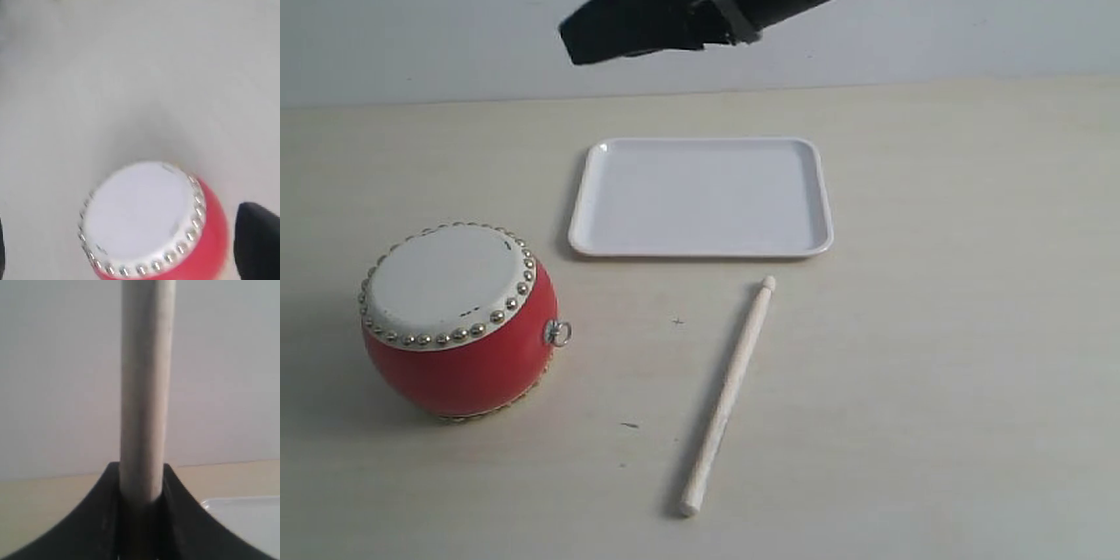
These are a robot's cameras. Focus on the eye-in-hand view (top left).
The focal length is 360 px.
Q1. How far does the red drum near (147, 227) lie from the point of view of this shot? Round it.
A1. approximately 31 centimetres

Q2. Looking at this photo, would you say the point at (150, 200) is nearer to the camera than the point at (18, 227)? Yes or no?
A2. yes

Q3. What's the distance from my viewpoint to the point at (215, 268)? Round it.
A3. approximately 33 centimetres

